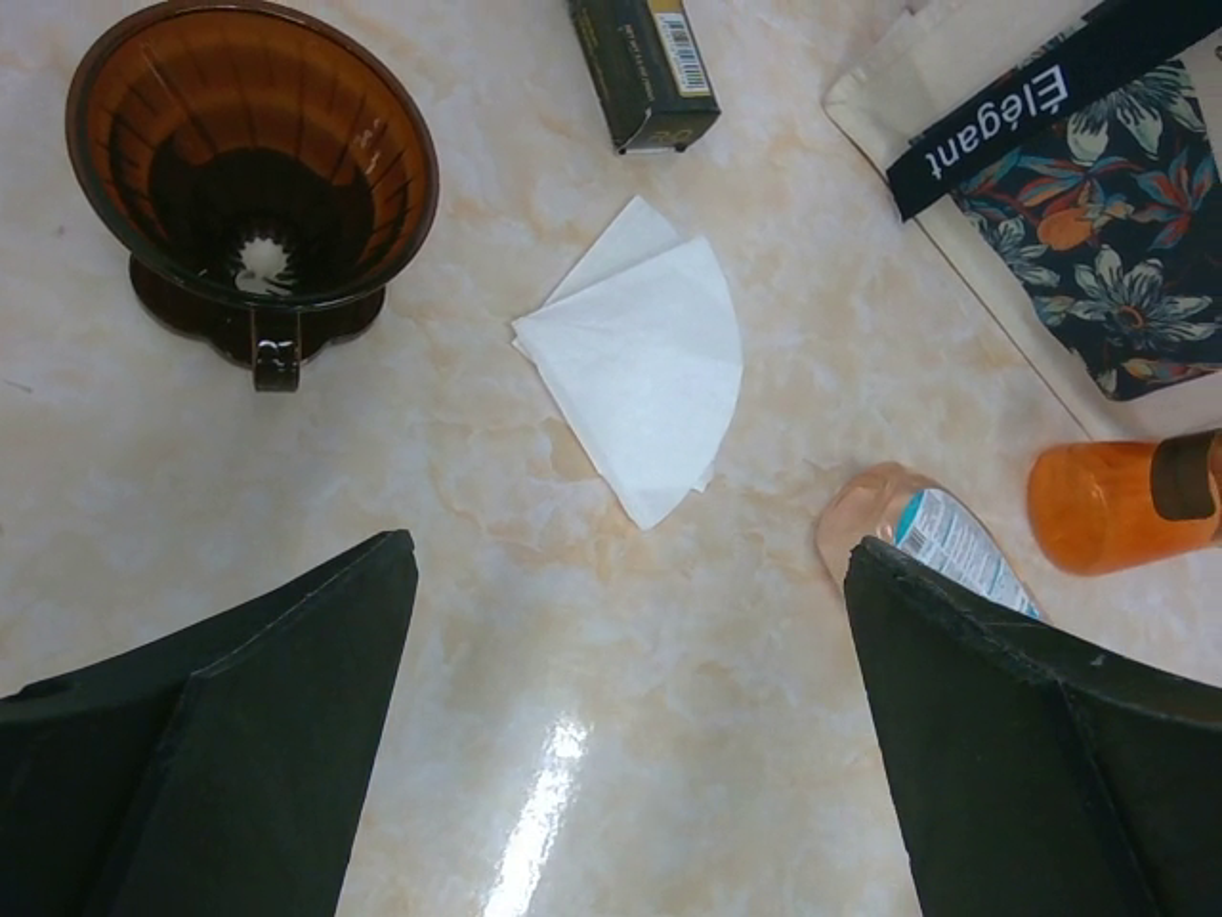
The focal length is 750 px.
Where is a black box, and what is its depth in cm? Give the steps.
Location: (638, 42)
Edges: (596, 85), (698, 51)
Size in pixels = √((698 - 596)² + (85 - 51)²) = 108 px
Real size ≈ 5.4 cm
Distance = focal length × real size / size in pixels = 750 × 5.4 / 108 = 37.5 cm
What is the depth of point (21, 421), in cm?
25.7
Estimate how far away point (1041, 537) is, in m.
0.481
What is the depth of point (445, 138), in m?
0.351
